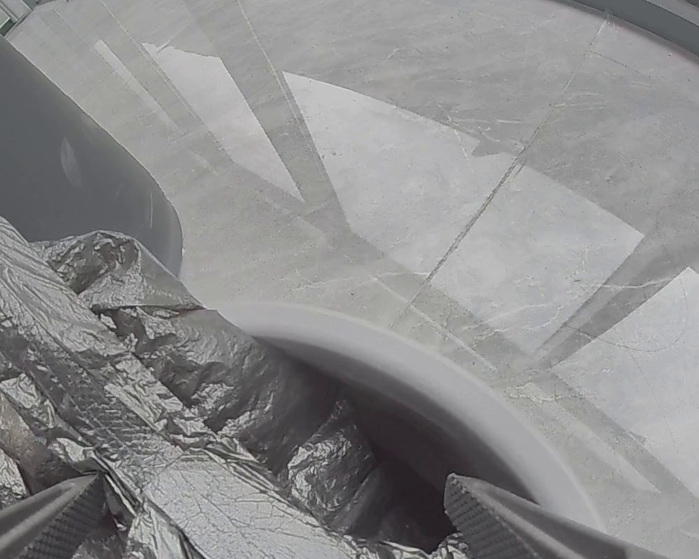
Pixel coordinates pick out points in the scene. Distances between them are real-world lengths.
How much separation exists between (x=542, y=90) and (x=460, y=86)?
0.102 meters

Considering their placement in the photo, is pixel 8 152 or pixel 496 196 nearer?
pixel 8 152

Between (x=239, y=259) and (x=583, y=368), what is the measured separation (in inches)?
14.26

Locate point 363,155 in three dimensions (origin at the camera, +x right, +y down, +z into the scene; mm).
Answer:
(20, -146, 424)

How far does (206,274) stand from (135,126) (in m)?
0.401

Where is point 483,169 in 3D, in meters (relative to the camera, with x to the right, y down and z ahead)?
(0.147, -0.118, 0.385)

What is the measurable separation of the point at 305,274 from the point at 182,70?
546mm

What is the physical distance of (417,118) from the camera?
431mm

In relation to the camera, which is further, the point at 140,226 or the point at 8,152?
the point at 140,226

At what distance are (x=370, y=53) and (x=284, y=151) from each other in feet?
0.695

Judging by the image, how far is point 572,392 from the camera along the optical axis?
28.7cm

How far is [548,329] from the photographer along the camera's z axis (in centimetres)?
31.1

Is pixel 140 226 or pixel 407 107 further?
pixel 407 107

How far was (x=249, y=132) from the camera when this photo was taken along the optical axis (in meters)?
0.484

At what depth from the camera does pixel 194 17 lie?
71.0cm

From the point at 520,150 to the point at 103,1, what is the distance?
172.8 cm

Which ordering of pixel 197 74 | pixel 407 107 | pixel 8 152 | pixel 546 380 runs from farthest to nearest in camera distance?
pixel 197 74 → pixel 407 107 → pixel 546 380 → pixel 8 152

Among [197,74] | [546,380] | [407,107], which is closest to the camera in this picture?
[546,380]

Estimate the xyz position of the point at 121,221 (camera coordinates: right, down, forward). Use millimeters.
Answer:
(-215, -59, 299)

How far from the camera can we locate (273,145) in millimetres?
462

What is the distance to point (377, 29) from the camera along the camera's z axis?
20.52 inches

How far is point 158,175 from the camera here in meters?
0.495

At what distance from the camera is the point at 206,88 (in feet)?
1.830
